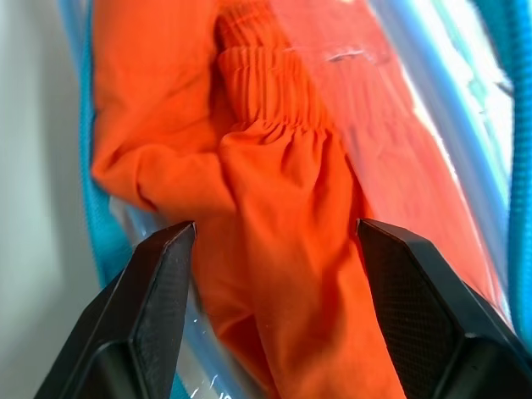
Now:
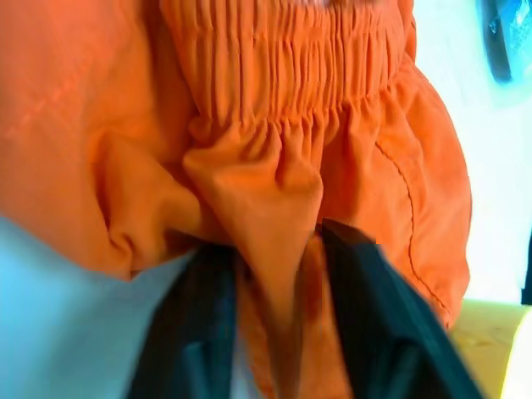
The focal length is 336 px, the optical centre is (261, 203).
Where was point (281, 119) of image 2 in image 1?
moved
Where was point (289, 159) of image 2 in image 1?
moved
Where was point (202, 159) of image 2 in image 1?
moved
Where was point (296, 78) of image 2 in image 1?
moved
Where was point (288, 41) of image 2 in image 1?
moved
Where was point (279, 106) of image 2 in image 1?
moved
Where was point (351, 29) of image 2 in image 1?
moved
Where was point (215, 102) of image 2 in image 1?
moved
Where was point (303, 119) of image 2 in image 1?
moved
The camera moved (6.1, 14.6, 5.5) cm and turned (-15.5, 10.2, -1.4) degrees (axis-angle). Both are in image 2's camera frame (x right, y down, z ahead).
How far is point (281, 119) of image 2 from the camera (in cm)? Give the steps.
Match in image 1: it moved, so can't triangulate
Depth by eye ≈ 8.6 cm
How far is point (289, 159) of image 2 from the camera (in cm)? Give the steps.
Match in image 1: it moved, so can't triangulate
Depth by eye ≈ 8.6 cm
